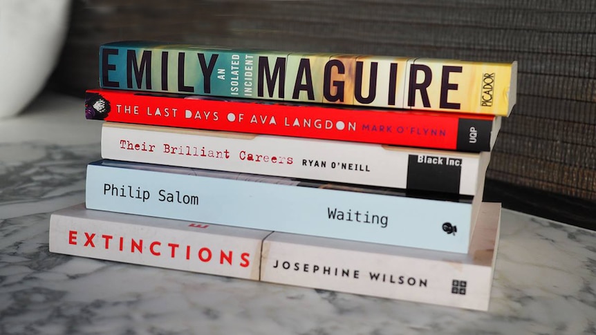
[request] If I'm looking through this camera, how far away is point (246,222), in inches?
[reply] 22.7 in.
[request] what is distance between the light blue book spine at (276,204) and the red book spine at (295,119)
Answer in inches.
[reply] 1.8 in.
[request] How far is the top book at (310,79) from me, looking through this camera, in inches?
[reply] 22.5 in.
